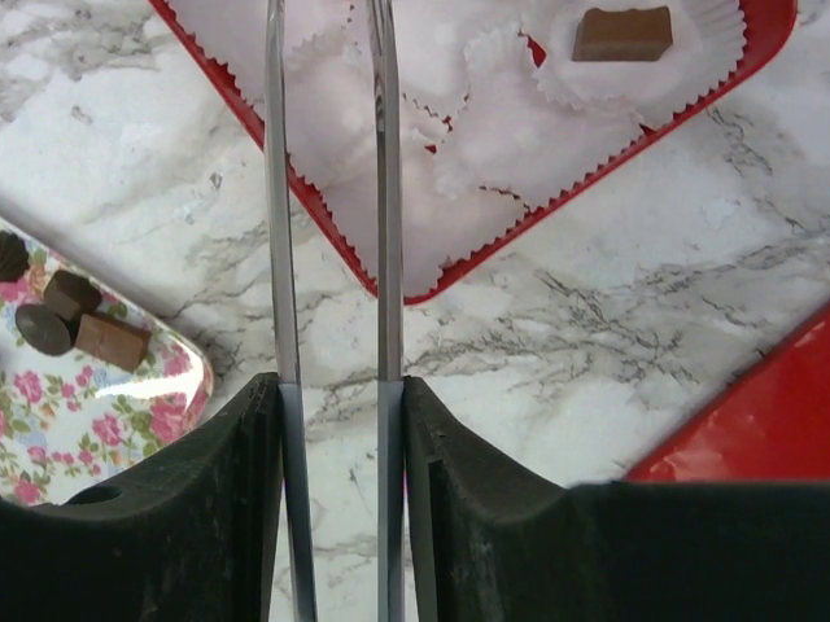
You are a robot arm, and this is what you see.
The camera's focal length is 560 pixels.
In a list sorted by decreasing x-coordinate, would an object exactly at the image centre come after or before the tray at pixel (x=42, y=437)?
Before.
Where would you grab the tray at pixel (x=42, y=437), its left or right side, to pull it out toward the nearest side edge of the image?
Left.
